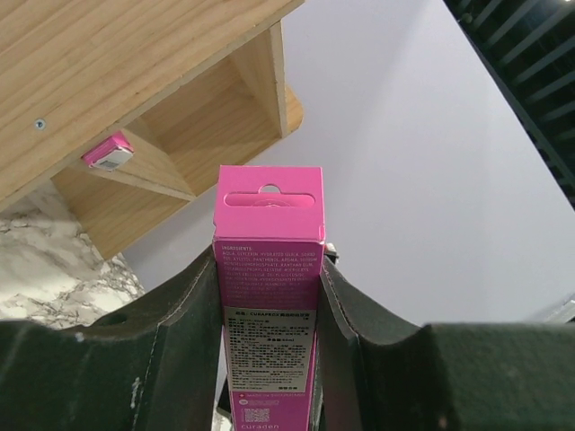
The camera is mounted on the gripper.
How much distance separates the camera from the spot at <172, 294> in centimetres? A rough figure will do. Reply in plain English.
10 cm or so.
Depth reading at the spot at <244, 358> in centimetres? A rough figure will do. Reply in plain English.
The camera is 15 cm from the spot at <244, 358>.
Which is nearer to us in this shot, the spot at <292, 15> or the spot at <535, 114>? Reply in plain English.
Going with the spot at <292, 15>.
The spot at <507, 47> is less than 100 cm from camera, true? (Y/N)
N.
